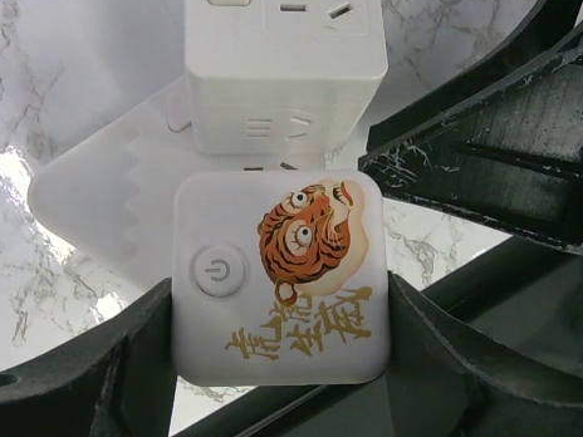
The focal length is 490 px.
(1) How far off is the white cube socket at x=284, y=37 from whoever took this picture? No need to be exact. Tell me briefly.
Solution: It's 14 cm away.
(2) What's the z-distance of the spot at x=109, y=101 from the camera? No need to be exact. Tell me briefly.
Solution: The spot at x=109, y=101 sits about 22 cm away.
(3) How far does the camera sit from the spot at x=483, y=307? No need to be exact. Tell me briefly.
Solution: Looks like 32 cm.
